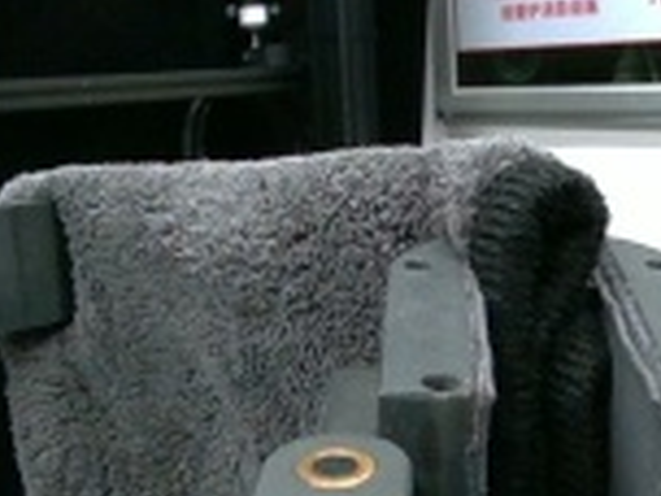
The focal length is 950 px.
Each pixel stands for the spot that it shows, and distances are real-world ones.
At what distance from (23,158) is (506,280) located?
4.396 ft

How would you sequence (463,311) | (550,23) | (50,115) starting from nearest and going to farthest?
(463,311) → (50,115) → (550,23)

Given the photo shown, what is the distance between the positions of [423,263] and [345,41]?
1452 millimetres

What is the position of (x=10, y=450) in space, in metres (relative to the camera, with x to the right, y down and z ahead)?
(-0.469, 0.301, 1.469)

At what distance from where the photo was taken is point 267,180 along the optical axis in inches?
5.79

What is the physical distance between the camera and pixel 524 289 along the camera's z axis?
93mm

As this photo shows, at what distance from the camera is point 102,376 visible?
0.603 ft

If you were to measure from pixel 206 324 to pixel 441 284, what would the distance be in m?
0.077

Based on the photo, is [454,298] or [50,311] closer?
[454,298]

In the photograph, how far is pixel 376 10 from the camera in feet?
5.081

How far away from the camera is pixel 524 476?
90 mm

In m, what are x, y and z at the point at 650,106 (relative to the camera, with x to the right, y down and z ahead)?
(0.497, -0.220, 1.421)

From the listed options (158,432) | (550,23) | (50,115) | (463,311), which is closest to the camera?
(463,311)

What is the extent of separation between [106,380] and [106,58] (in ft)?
4.205

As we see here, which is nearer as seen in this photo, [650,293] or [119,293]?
[650,293]

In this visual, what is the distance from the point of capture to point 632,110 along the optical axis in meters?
1.446

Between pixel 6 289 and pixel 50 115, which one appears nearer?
pixel 6 289

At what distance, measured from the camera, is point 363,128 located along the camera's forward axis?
5.082 feet

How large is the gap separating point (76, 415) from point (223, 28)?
4.561 feet

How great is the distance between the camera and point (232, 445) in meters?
0.163

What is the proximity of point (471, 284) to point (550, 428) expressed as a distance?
0.63 inches

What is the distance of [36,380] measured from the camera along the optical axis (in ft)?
0.625

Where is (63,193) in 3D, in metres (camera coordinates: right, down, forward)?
(-0.050, -0.010, 0.186)
